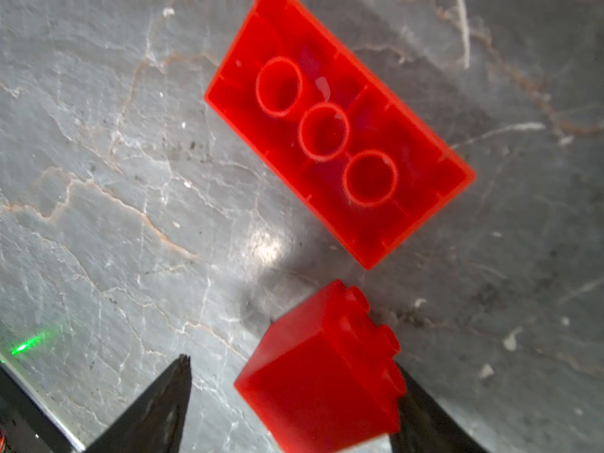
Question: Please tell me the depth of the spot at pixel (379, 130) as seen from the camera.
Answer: About 0.066 m.

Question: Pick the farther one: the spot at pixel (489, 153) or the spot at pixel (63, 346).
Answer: The spot at pixel (63, 346).

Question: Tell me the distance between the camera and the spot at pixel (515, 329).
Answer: About 0.083 m.

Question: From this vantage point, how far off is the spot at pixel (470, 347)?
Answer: About 0.088 m.

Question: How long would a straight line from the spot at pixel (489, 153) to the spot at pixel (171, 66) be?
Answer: About 0.112 m.

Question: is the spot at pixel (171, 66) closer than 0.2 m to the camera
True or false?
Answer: True.

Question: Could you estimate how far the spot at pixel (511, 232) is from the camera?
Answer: About 0.077 m.

